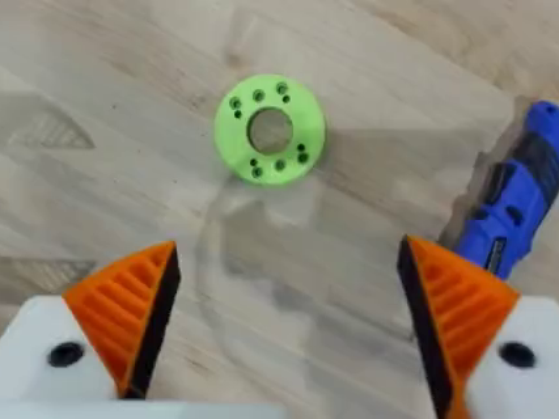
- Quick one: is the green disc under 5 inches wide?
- yes
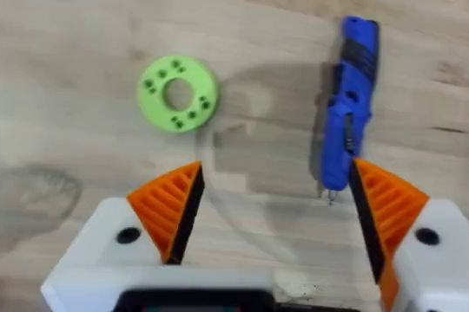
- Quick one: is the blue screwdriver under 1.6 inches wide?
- no
